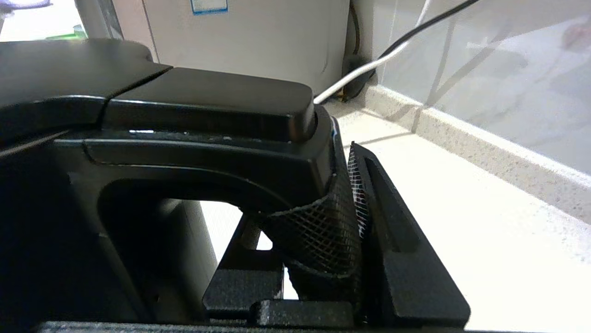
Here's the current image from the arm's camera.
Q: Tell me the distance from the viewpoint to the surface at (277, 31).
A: The camera is 41.6 centimetres from the surface at (277, 31).
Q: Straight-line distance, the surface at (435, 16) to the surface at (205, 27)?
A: About 29.3 centimetres apart.
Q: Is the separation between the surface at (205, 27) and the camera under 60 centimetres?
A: Yes
